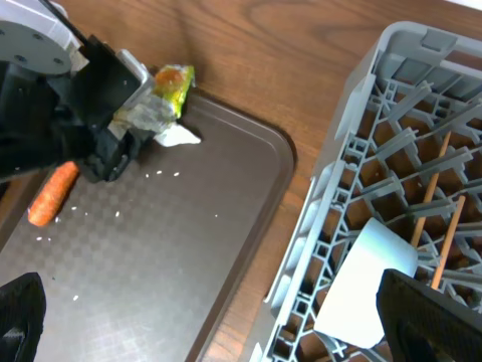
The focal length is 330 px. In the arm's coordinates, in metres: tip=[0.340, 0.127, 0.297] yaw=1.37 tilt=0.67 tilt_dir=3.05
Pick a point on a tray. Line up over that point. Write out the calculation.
Tray: pixel (140, 259)
Going straight down, the gripper lands at: (235, 269)
Gap right in the image ≈ -0.117 m
Gap up in the image ≈ 0.010 m
Image right, in the arm's axes = (cos(yaw), sin(yaw)) = (cos(1.37), sin(1.37)) = (0.199, 0.980)
Image up, in the arm's axes = (-sin(yaw), cos(yaw)) = (-0.980, 0.199)
Move = gap right × image right + gap up × image up = -0.117 × (0.199, 0.980) + 0.010 × (-0.980, 0.199) = (-0.033, -0.113) m
Goal = tip + move = (0.340, 0.127) + (-0.033, -0.113) = (0.307, 0.014) m
Length of the move = √((-0.033)² + (-0.113)²) = 0.118 m
Lined up already (within 0.02 m)? 0.118 ≥ 0.02, so no
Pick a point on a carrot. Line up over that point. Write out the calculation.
Carrot: pixel (46, 205)
Going straight down, the gripper lands at: (235, 269)
Gap right in the image ≈ -0.230 m
Gap up in the image ≈ 0.074 m
Image right, in the arm's axes = (cos(yaw), sin(yaw)) = (cos(1.37), sin(1.37)) = (0.199, 0.980)
Image up, in the arm's axes = (-sin(yaw), cos(yaw)) = (-0.980, 0.199)
Move = gap right × image right + gap up × image up = -0.230 × (0.199, 0.980) + 0.074 × (-0.980, 0.199) = (-0.118, -0.211) m
Goal = tip + move = (0.340, 0.127) + (-0.118, -0.211) = (0.222, -0.084) m
Length of the move = √((-0.118)² + (-0.211)²) = 0.242 m
Lined up already (within 0.02 m)? 0.242 ≥ 0.02, so no
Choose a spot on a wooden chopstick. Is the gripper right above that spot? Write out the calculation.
Wooden chopstick: pixel (461, 199)
Going straight down, the gripper lands at: (235, 269)
Gap right in the image ≈ 0.255 m
Gap up in the image ≈ 0.077 m
Image right, in the arm's axes = (cos(yaw), sin(yaw)) = (cos(1.37), sin(1.37)) = (0.199, 0.980)
Image up, in the arm's axes = (-sin(yaw), cos(yaw)) = (-0.980, 0.199)
Move = gap right × image right + gap up × image up = 0.255 × (0.199, 0.980) + 0.077 × (-0.980, 0.199) = (-0.025, 0.265) m
Goal = tip + move = (0.340, 0.127) + (-0.025, 0.265) = (0.315, 0.392) m
Length of the move = √((-0.025)² + 0.265²) = 0.266 m
Lined up (within 0.02 m)? 0.266 ≥ 0.02, so no
